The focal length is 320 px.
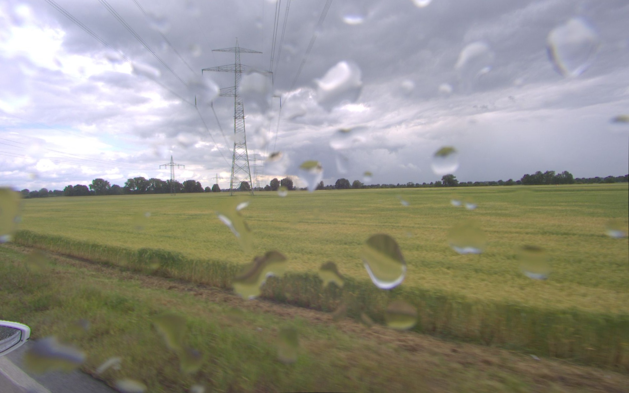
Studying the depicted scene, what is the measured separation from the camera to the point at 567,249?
10.7m

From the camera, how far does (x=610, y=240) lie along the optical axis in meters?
12.4

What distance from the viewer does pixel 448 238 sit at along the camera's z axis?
13.3 metres

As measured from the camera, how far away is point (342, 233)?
50.3 ft

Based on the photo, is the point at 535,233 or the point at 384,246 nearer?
the point at 384,246

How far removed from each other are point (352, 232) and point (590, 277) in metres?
9.71

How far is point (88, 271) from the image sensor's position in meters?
8.48

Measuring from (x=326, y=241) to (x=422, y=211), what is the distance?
22362mm

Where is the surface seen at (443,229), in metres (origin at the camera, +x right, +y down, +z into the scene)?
(6.83, 1.36, 17.15)

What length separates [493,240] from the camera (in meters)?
13.3

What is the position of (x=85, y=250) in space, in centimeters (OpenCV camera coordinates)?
(-871, 177, 1225)

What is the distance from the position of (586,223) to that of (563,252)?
458 inches

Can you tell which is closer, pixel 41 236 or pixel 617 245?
pixel 617 245

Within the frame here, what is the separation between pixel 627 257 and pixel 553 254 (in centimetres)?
174

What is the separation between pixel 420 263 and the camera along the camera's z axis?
8.38 m

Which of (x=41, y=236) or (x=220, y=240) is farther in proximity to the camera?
(x=41, y=236)

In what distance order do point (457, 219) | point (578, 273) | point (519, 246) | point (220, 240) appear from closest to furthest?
point (578, 273), point (519, 246), point (220, 240), point (457, 219)

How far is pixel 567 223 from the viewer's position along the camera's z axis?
1913 centimetres

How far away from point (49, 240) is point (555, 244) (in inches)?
815

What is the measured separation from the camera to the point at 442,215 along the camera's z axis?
27047 millimetres

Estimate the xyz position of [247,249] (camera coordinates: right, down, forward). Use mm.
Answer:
(-2256, 1498, 10697)

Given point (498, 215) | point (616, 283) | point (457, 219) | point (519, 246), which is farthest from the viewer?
point (498, 215)

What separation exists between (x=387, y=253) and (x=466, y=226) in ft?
33.3
